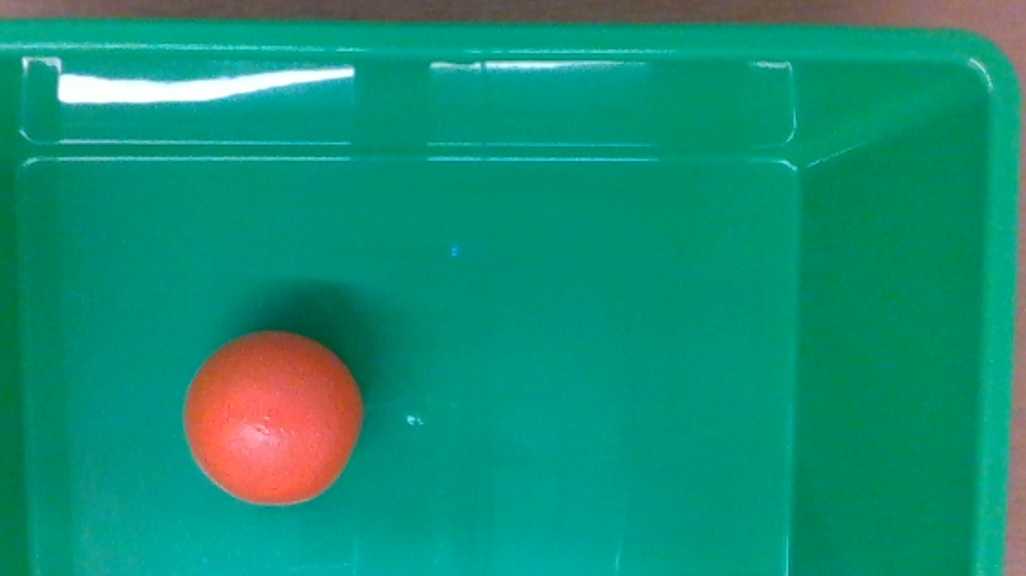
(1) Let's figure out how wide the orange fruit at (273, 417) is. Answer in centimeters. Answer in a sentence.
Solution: That'd be about 7.0 centimeters.
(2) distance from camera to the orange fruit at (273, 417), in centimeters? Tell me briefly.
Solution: Looks like 43.8 centimeters.
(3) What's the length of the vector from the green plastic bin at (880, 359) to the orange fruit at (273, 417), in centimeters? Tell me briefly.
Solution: Best guess: 24.0 centimeters.
